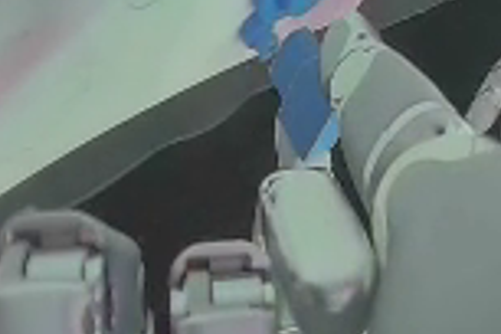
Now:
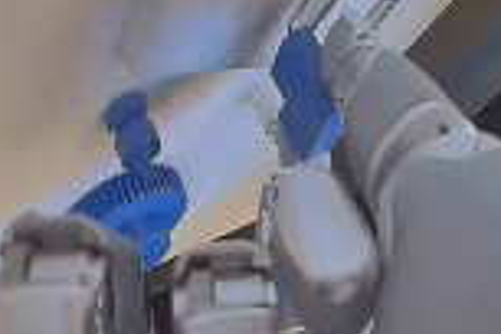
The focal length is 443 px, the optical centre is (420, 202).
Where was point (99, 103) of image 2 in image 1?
out of view
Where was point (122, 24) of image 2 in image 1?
out of view
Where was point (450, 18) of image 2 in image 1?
out of view
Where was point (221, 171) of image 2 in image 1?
out of view
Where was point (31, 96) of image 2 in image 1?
out of view
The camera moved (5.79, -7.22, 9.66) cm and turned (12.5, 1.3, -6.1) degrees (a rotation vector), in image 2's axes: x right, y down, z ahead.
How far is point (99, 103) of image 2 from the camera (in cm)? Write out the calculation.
In image 1: out of view, so can't triangulate
Depth ≈ 10.8 cm
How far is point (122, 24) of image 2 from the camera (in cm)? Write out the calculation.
In image 1: out of view, so can't triangulate
Depth ≈ 9.4 cm
